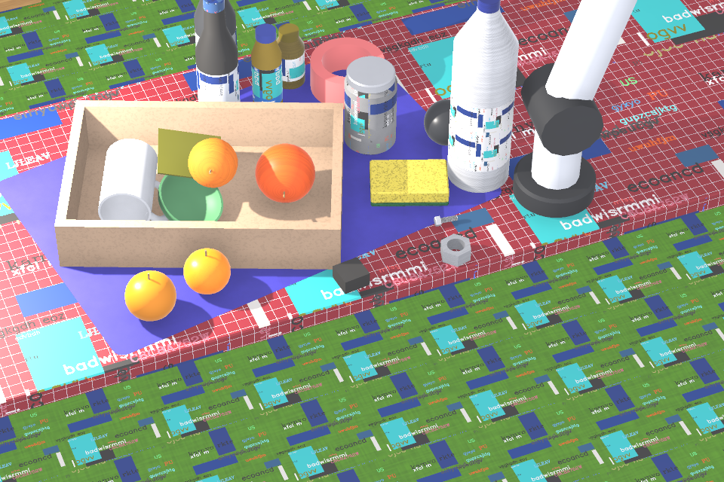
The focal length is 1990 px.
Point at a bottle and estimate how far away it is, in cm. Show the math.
Pixel: (291, 56)
Endpoints: (287, 23), (296, 87)
Size in the image = sqrt((296 - 287)**2 + (87 - 23)**2) = 65 px
Real size ~ 10.1 cm
Depth = focal length * real size / size in the image = 1990 * 10.1 / 65 = 309.2 cm
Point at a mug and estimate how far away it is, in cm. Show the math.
Pixel: (129, 182)
Endpoints: (133, 138), (133, 220)
Size in the image = 220 - 138 = 82 px
Real size ~ 11.2 cm
Depth = focal length * real size / size in the image = 1990 * 11.2 / 82 = 271.8 cm
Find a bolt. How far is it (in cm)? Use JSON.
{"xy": [444, 220], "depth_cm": 275.1}
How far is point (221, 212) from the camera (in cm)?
274.2
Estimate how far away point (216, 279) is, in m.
2.620
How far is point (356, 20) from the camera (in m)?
4.094
